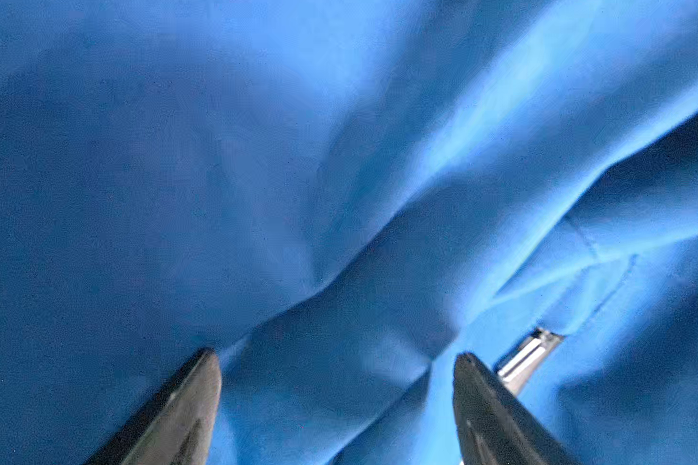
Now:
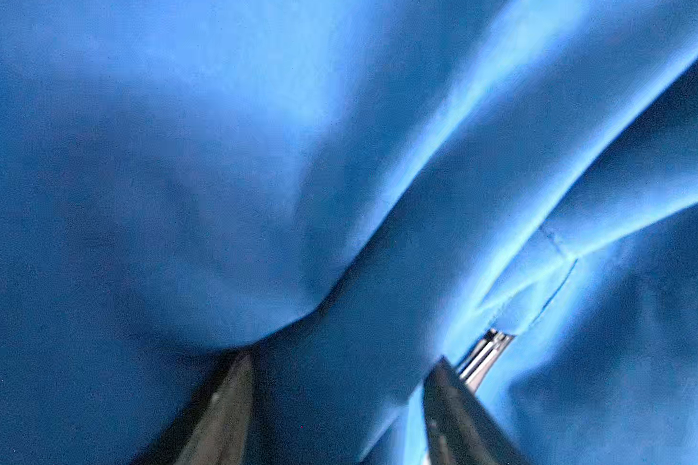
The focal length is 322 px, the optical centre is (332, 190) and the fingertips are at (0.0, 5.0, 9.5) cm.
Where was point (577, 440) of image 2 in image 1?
[628, 447]
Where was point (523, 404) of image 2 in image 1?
[573, 408]
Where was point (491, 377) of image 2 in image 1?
[539, 375]
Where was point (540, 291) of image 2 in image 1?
[588, 295]
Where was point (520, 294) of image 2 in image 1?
[565, 295]
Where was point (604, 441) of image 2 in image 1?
[656, 453]
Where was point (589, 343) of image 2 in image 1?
[646, 353]
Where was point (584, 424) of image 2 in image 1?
[636, 432]
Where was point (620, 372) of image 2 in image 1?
[680, 386]
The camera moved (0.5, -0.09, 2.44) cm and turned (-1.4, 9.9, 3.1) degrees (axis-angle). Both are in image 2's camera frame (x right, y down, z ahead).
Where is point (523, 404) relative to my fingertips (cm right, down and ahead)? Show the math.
Match in image 1: (573, 408)
Lens distortion: small
With the camera's turn undone = (573, 408) rotated by (1.4, -9.9, -3.1) degrees = (502, 365)
Disparity in y = 365 - 404 = -39 px
Pixels from centre = 365 - 190 = 175 px
Depth = (focal length · move down - pixels from centre · move ahead) / disparity = (322 · (-0.09) - 175 · 2.44) / (-39) = (-28.98 - 427) / (-39) = -455.98 / (-39) = 11.7 cm
Right of the camera ≈ 6.9 cm
Down from the camera ≈ 7.3 cm
Offset = (right, down, depth) - fingertips = (6.9, 7.3, 11.7) - (0.0, 5.0, 9.5) = (6.9, 2.3, 2.2) cm
Would the fingertips close on that exact spot? no
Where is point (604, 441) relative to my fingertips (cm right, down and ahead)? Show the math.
Match in image 1: (656, 453)
Lens distortion: small
With the camera's turn undone = (656, 453) rotated by (1.4, -9.9, -3.1) degrees = (566, 392)
Disparity in y = 392 - 441 = -49 px
Pixels from centre = 392 - 190 = 202 px
Depth = (focal length · move down - pixels from centre · move ahead) / disparity = (322 · (-0.09) - 202 · 2.44) / (-49) = (-28.98 - 492.88) / (-49) = -521.86 / (-49) = 10.7 cm
Right of the camera ≈ 9.0 cm
Down from the camera ≈ 7.9 cm
Offset = (right, down, depth) - fingertips = (9.0, 7.9, 10.7) - (0.0, 5.0, 9.5) = (9.0, 2.9, 1.2) cm
Would the fingertips close on that exact spot? no
